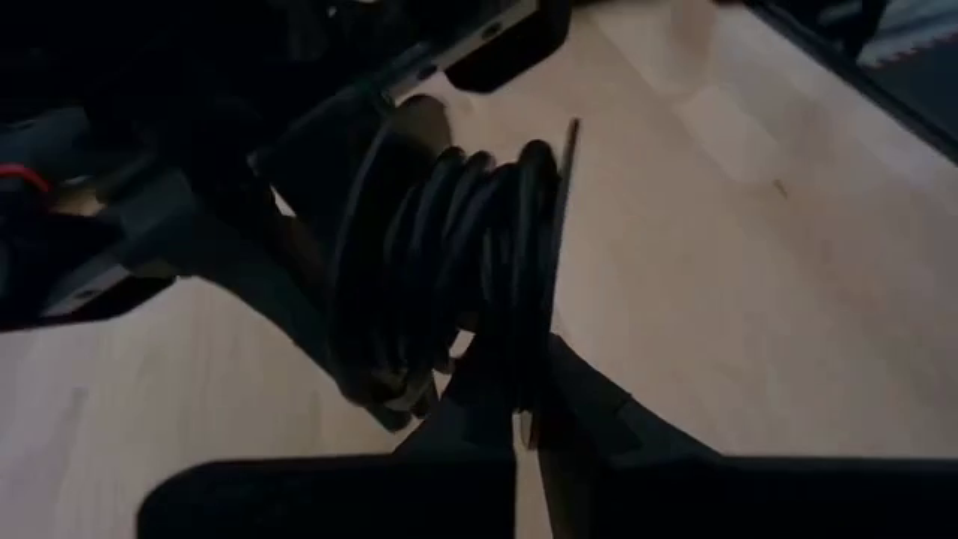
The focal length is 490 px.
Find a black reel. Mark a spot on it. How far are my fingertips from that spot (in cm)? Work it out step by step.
Where the fingertips would meet: pixel (527, 358), depth ~ 11.0 cm
Black reel: pixel (443, 267), depth ~ 9.7 cm
Forward = object depth - fingertip depth = 9.7 - 11.0 = -1.3 cm
Right of the fingertips ~ -1.8 cm
Down from the fingertips ~ -2.0 cm
Distance = sqrt(forward**2 + right**2 + down**2) = sqrt((-1.3)**2 + (-1.8)**2 + (-2.0)**2) = 3.0 cm
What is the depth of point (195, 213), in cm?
11.6
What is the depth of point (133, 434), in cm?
24.9
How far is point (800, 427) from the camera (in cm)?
20.3
